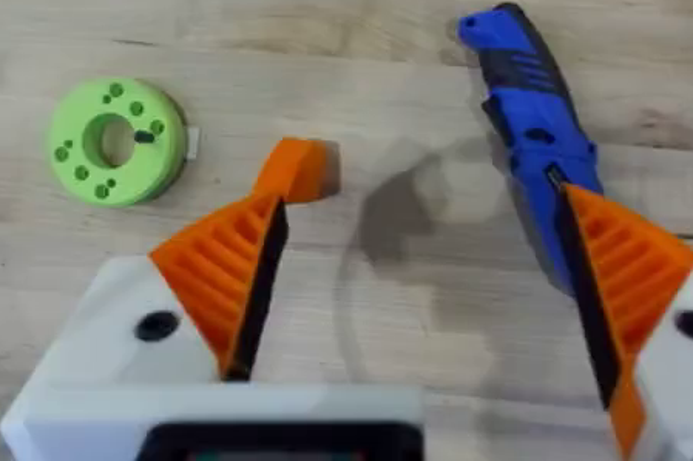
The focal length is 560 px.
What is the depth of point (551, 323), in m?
0.385
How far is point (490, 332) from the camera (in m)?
0.386
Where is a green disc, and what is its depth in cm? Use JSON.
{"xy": [105, 100], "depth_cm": 38.4}
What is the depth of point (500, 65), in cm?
35.6
